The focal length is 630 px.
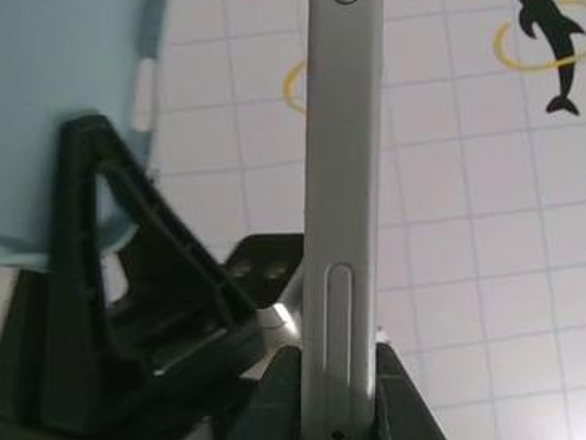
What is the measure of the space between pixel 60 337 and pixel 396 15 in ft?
1.98

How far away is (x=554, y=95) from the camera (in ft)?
2.22

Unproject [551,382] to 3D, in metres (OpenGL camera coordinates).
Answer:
(0.274, -0.171, -0.670)

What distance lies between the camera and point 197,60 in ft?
2.22

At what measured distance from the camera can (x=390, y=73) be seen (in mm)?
678

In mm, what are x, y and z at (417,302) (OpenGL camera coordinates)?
(132, -86, -672)

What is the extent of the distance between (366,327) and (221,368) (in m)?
0.12

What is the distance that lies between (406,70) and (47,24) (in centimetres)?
55.9

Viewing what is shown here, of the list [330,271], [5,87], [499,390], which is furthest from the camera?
[499,390]

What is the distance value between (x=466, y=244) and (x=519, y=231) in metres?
0.06

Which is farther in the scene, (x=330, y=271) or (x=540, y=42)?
(x=540, y=42)

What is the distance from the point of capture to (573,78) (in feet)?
2.22

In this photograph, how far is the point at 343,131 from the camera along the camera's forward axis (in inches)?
2.90

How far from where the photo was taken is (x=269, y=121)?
67.6cm

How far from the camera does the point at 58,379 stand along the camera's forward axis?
0.531 ft

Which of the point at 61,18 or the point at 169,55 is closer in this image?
the point at 61,18

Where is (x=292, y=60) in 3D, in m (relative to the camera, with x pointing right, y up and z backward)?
(-0.001, 0.174, -0.678)

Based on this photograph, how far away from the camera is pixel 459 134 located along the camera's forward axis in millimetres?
677

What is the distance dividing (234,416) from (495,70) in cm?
60.2

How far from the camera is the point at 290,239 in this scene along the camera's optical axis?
257mm

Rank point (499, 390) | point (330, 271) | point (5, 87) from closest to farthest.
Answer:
point (330, 271) < point (5, 87) < point (499, 390)

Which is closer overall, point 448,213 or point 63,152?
point 63,152

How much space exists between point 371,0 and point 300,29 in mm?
634
